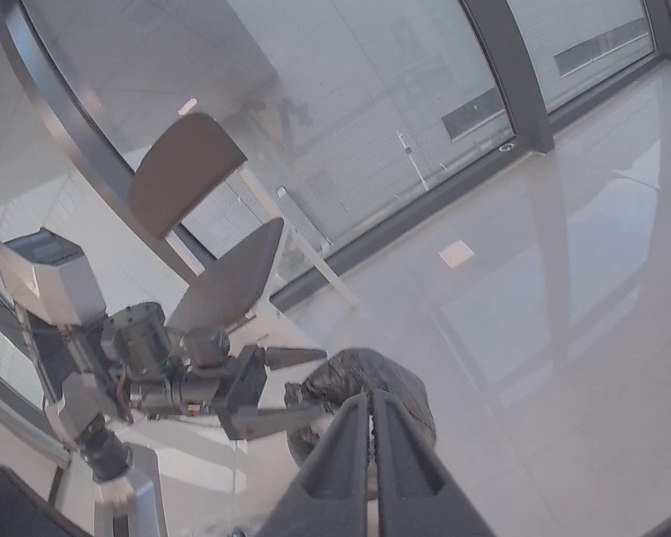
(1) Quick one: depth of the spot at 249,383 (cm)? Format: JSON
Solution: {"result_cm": 32.6}
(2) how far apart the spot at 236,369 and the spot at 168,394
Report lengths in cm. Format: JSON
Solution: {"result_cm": 8.9}
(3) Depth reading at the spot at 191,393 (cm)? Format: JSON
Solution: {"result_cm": 28.7}
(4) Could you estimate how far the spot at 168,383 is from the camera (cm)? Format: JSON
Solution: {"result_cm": 28.6}
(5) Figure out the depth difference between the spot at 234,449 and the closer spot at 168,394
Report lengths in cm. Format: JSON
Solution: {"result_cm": 60.0}
